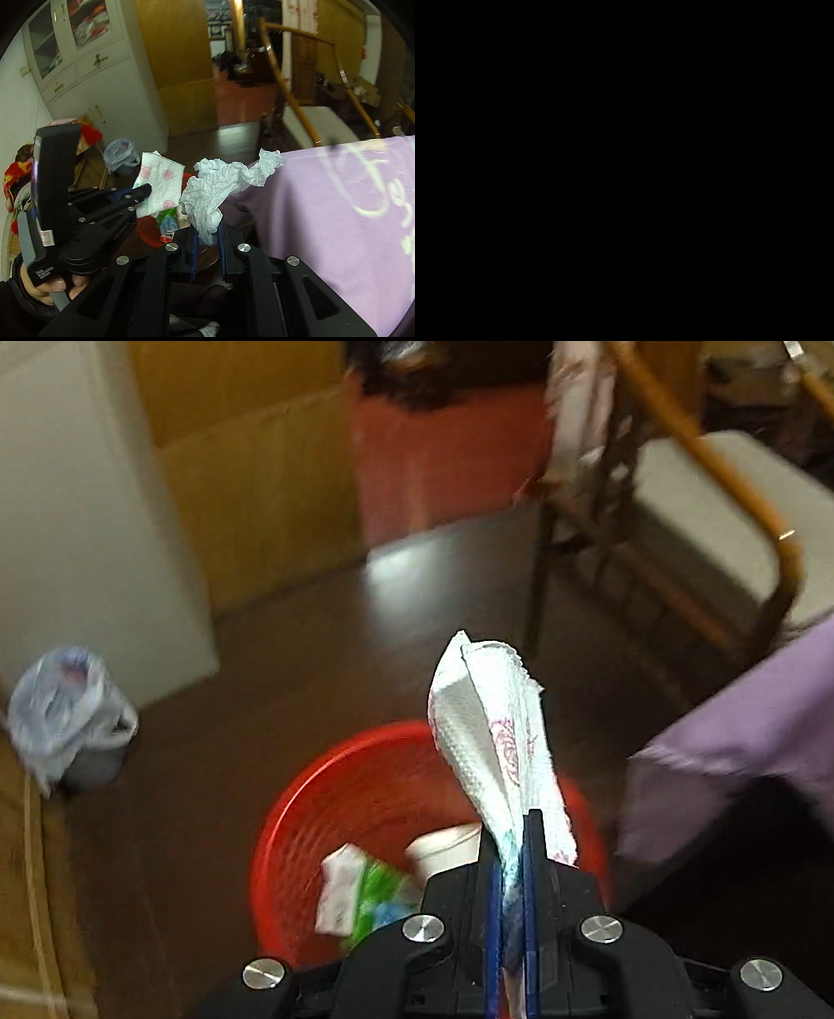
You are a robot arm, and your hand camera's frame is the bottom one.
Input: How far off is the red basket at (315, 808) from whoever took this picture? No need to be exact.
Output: In camera coordinates, the red basket at (315, 808) has a depth of 33 cm.
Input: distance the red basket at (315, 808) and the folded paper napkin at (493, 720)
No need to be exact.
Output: The distance of the red basket at (315, 808) from the folded paper napkin at (493, 720) is about 25 cm.
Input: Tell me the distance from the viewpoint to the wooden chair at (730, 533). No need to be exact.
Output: From the viewpoint of this photo, the wooden chair at (730, 533) is 59 cm away.
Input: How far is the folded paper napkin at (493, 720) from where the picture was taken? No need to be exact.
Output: The folded paper napkin at (493, 720) appears at a camera distance of 11 cm.
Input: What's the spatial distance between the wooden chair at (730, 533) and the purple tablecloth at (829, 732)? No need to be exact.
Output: Going straight from the wooden chair at (730, 533) to the purple tablecloth at (829, 732) covers 55 cm.
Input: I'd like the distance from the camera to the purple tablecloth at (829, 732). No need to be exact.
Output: The purple tablecloth at (829, 732) has a depth from the camera of 16 cm.
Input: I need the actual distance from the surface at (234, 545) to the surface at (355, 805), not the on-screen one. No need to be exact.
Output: From the surface at (234, 545) to the surface at (355, 805) it is 121 cm.
